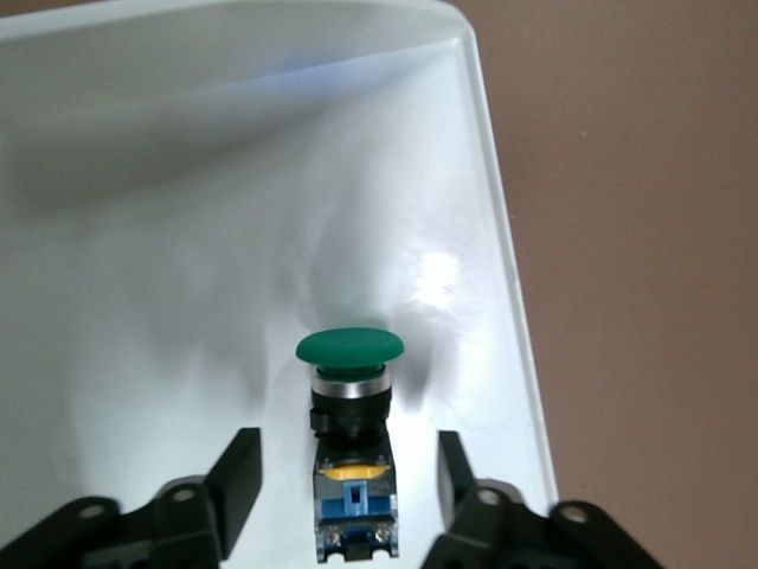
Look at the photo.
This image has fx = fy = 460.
sideways and vertical correction to aim the gripper at the green cap? Measure in m. Round it. Reply in plain English.
Answer:
For a straight-on approach to the green cap, shift the end effector 0.00 m to the left and 0.03 m up.
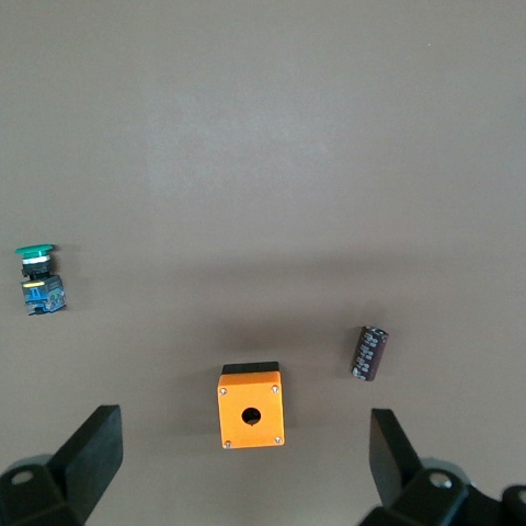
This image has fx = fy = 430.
sideways and vertical correction to aim the gripper at the green cap? Measure in m. Round it. Reply in plain English.
Answer:
For a straight-on approach to the green cap, shift the end effector 0.26 m to the left and 0.04 m up.
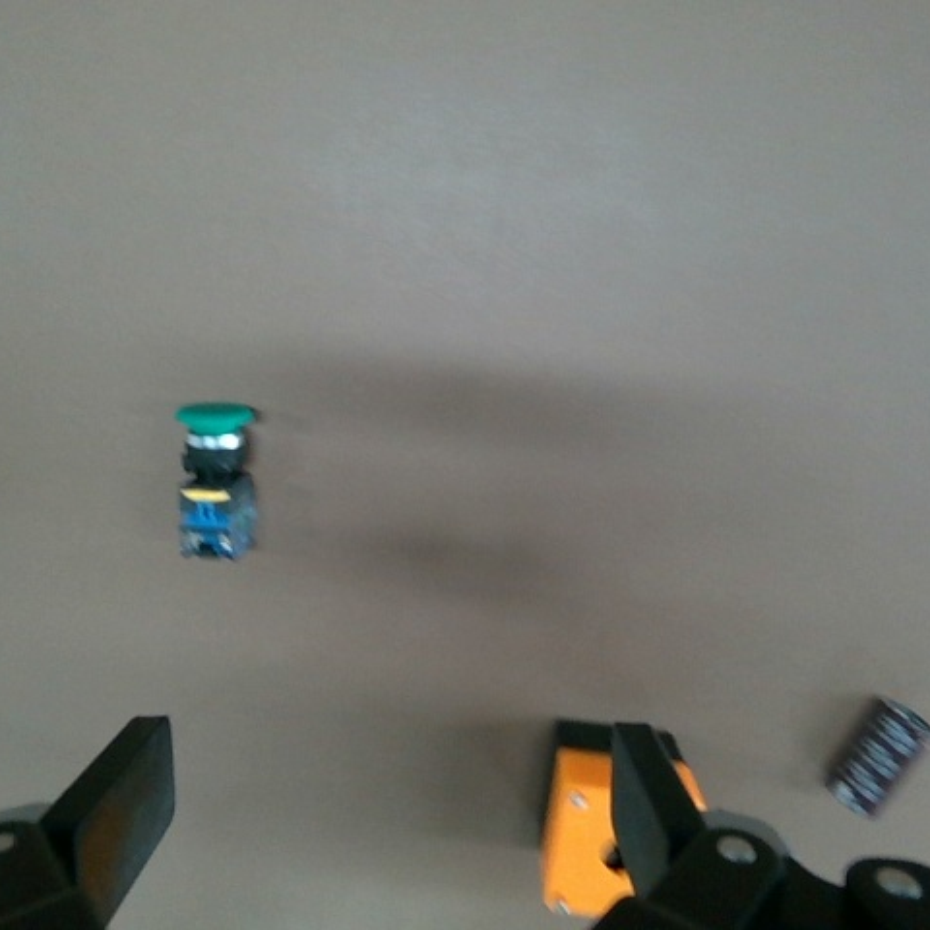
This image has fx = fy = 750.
sideways and vertical correction to aim the gripper at the green cap? Measure in m. Round it. Reply in plain English.
Answer:
For a straight-on approach to the green cap, shift the end effector 0.11 m to the left and 0.06 m up.
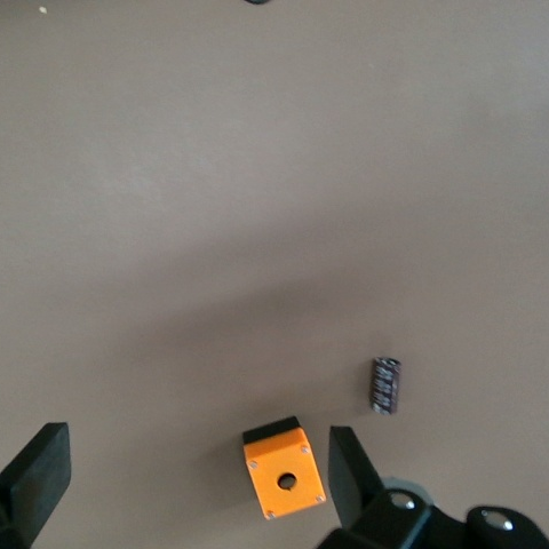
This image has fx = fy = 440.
sideways and vertical correction to aim the gripper at the orange box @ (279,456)? Measure in m. Round it. Reply in plain English.
Answer:
For a straight-on approach to the orange box, shift the end effector 0.07 m to the right and 0.18 m down.
